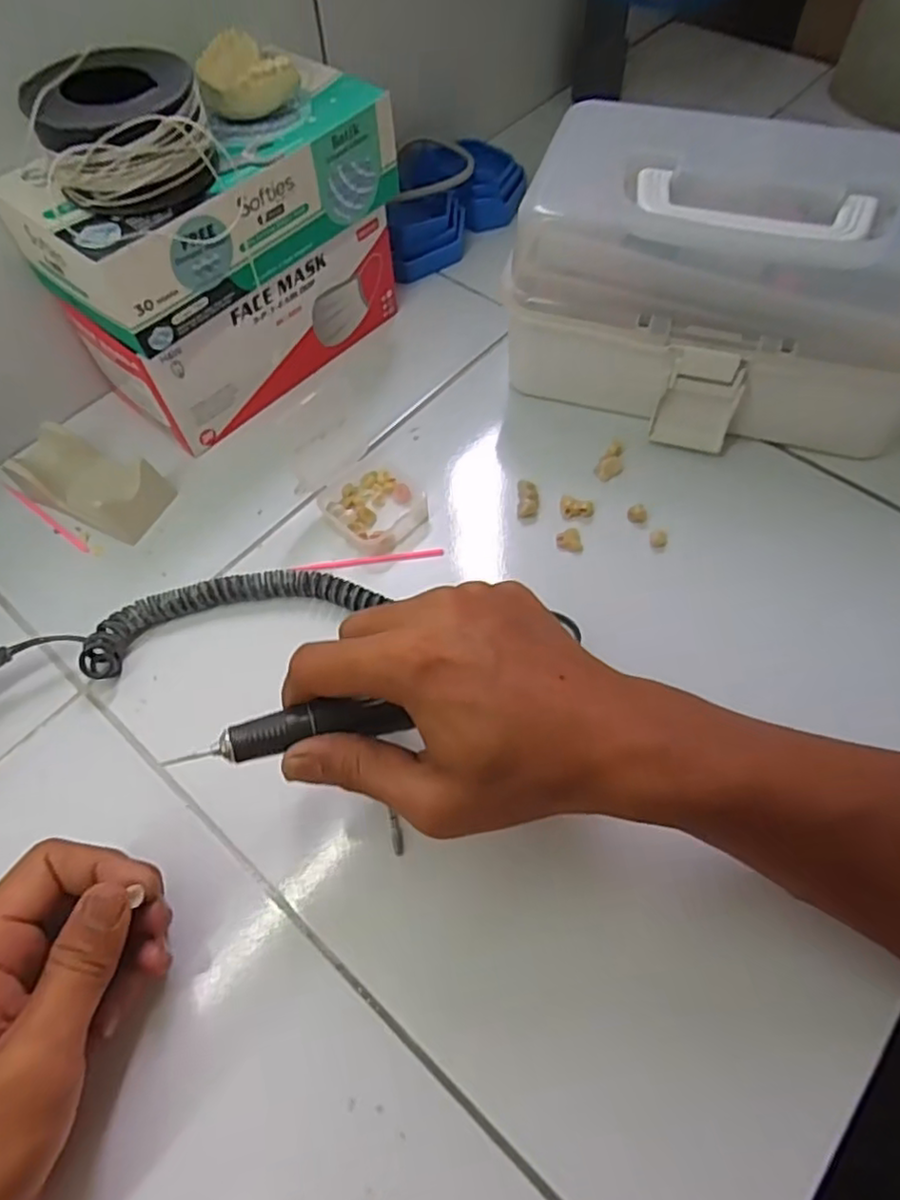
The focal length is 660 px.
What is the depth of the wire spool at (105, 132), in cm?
34.5
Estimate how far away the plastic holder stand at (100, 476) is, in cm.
43.5
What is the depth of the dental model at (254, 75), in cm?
39.2
